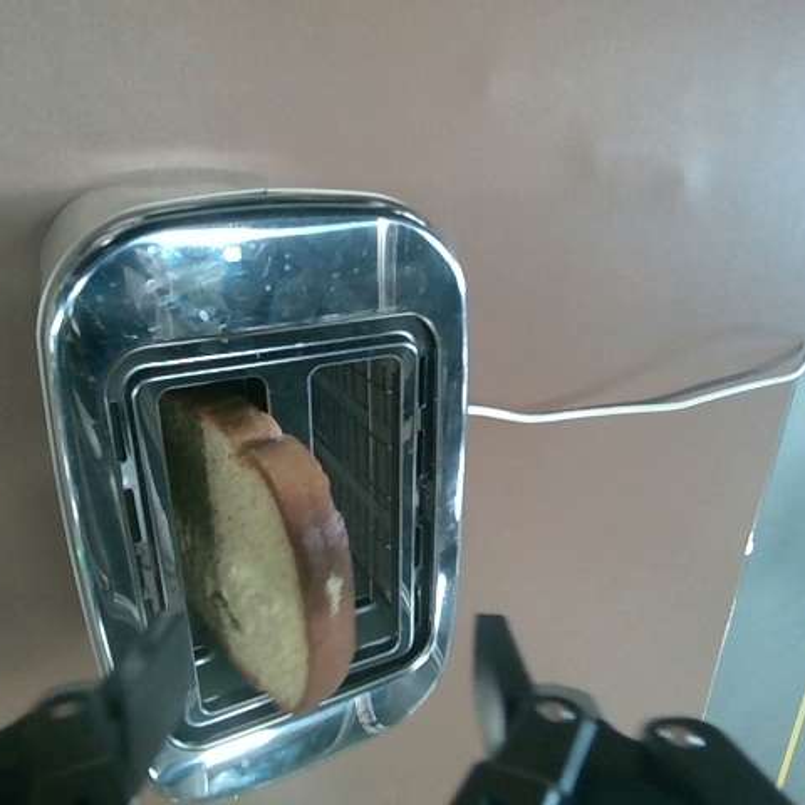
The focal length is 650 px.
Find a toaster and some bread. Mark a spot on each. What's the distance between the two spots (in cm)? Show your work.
Toaster: at (311, 302), depth ~ 22.0 cm
Bread: at (259, 520), depth ~ 20.1 cm
Gap in the image plane ~ 7.2 cm
Depth gap = 22.0 - 20.1 = 1.9 cm
Distance = sqrt(gap in the image plane**2 + depth gap**2) = sqrt(7.2**2 + 1.9**2) = 7.4 cm
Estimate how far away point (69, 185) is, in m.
0.335
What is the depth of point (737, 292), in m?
0.592
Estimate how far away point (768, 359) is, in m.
0.646
